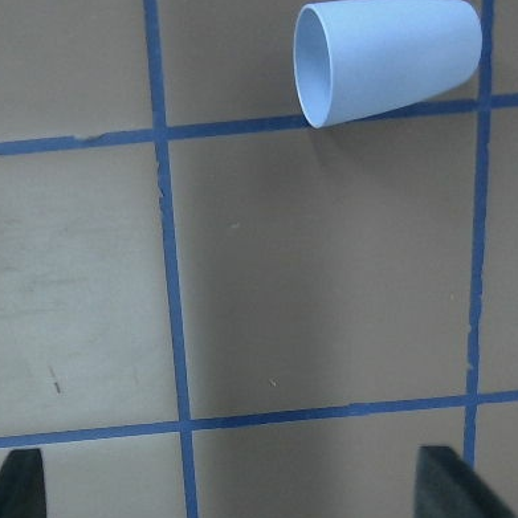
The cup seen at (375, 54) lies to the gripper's right.
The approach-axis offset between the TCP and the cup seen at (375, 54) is 0.270 m.
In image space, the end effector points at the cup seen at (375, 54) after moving up.
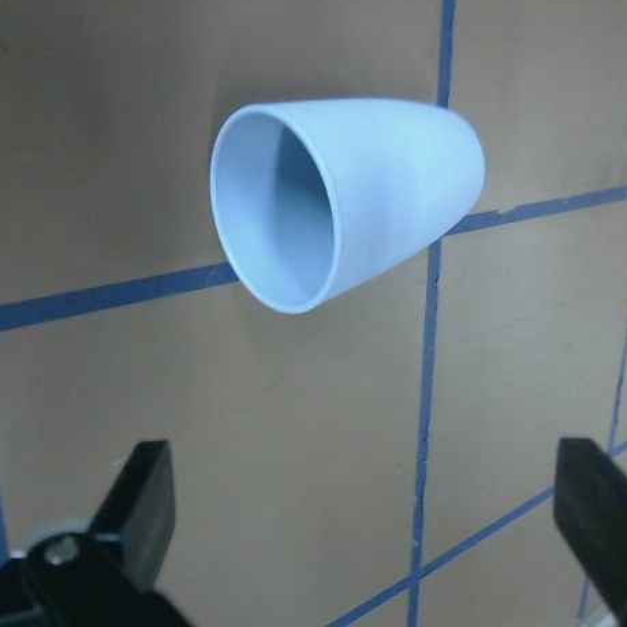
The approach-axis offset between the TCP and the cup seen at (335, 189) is 0.079 m.
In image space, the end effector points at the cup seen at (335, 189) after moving up.
